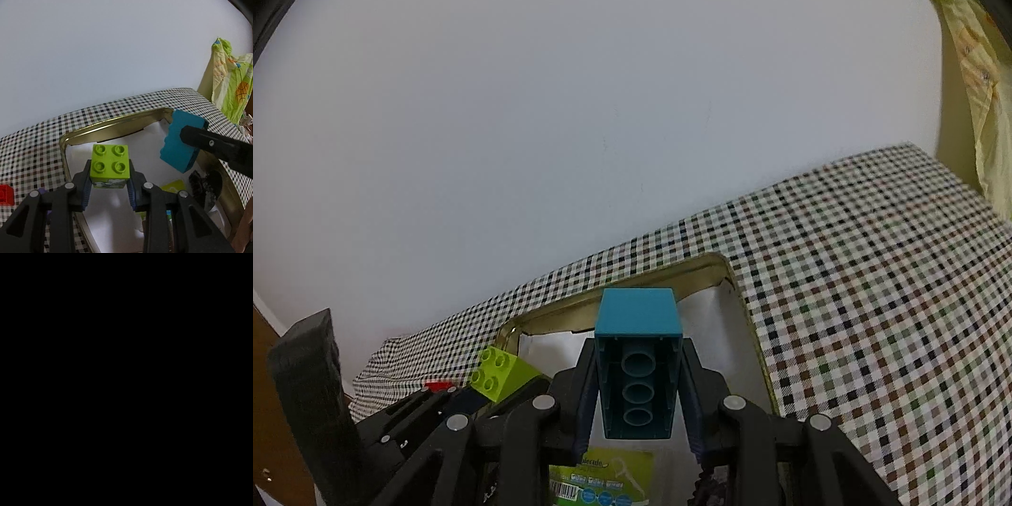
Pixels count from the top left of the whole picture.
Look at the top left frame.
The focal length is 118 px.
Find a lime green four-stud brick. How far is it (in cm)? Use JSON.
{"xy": [110, 164], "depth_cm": 10.0}
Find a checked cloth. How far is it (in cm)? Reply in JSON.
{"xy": [14, 152], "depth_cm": 28.4}
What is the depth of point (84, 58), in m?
0.272
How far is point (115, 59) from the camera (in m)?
0.308
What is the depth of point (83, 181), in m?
0.086
